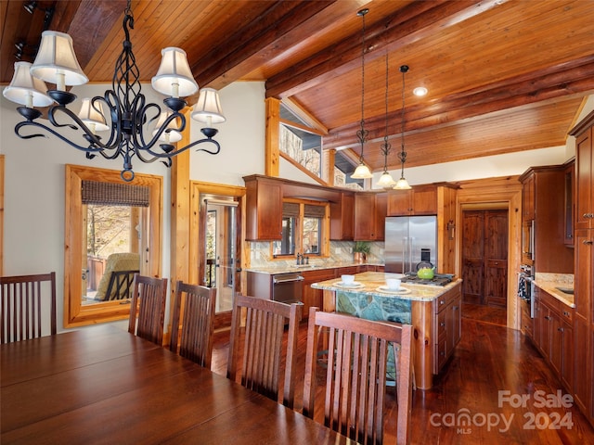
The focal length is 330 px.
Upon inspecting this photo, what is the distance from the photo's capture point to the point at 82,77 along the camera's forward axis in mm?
1686

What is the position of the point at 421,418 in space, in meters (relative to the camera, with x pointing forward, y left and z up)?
(2.52, -0.95, -1.49)

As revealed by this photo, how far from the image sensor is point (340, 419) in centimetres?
129

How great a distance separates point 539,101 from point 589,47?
0.66 m

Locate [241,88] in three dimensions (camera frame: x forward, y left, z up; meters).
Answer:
(4.87, 0.81, 1.97)

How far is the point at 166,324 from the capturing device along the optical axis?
4070mm

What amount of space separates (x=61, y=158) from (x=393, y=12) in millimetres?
3651

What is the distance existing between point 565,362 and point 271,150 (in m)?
4.25

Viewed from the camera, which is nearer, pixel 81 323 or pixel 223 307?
pixel 81 323

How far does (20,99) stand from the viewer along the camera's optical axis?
6.22ft

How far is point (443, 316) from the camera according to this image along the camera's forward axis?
3.26m

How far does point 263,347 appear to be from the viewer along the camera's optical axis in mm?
1600

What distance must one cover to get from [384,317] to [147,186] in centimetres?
302

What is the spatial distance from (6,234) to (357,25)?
4102 millimetres

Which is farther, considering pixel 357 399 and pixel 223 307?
pixel 223 307

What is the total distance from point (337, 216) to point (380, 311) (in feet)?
10.6

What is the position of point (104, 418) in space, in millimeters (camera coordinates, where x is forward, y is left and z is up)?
(1204, 701, -714)

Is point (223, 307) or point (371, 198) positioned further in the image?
point (371, 198)

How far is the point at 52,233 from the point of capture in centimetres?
321

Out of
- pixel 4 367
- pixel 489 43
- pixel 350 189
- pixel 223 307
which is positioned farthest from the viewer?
pixel 350 189

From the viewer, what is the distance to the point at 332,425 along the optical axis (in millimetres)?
1303

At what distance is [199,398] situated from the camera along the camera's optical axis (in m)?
1.36

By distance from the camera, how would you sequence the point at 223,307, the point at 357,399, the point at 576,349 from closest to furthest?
1. the point at 357,399
2. the point at 576,349
3. the point at 223,307
